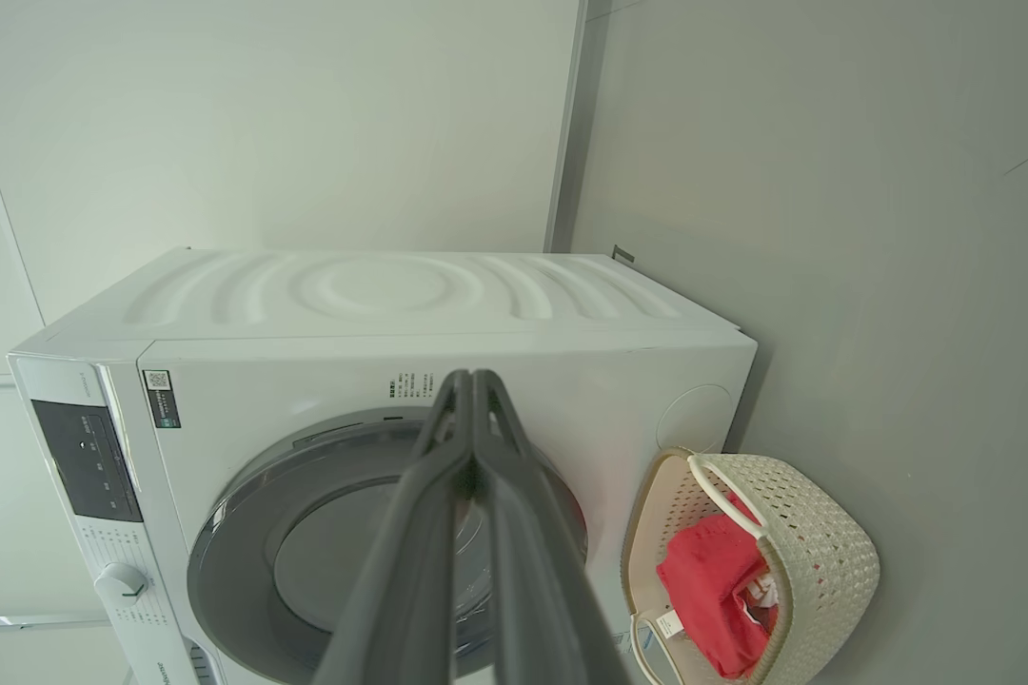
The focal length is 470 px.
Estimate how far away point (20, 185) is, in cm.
77.8
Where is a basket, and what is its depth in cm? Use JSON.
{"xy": [813, 543], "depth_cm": 35.3}
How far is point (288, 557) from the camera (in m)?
0.467
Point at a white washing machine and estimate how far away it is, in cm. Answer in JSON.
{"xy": [229, 386], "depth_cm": 39.2}
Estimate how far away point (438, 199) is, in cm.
90.6
